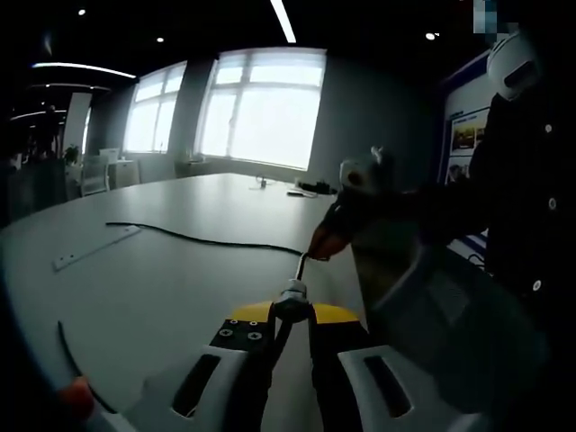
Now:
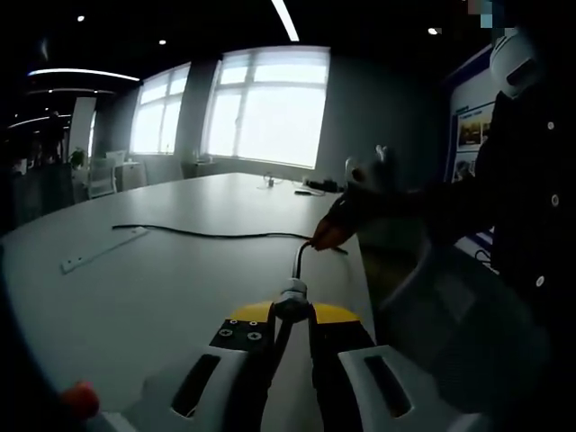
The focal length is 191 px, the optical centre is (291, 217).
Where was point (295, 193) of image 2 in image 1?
[288, 194]
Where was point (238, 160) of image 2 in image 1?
[230, 161]
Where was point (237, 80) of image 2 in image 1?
[232, 80]
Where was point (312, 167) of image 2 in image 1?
[305, 169]
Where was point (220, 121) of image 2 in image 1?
[214, 120]
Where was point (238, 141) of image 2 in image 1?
[231, 142]
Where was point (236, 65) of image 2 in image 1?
[232, 65]
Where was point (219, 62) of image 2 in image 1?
[215, 61]
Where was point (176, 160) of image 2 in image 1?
[170, 159]
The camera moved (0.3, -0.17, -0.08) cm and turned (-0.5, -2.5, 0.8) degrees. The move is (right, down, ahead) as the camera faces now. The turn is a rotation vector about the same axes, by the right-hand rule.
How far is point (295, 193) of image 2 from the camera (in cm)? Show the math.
Same point in image 1: (288, 194)
Lens distortion: small
Without the rotation = (288, 194) rotated by (0.5, 2.5, -0.8) degrees = (296, 192)
Shift in x = 296 - 295 = 1 px, too small to triangulate
Depth ≈ 131.3 cm
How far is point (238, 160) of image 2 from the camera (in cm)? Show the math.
Same point in image 1: (230, 161)
Lens distortion: small
Without the rotation = (230, 161) rotated by (0.5, 2.5, -0.8) degrees = (238, 161)
Shift in y = 161 - 160 = 1 px, too small to triangulate
Depth ≈ 260.8 cm
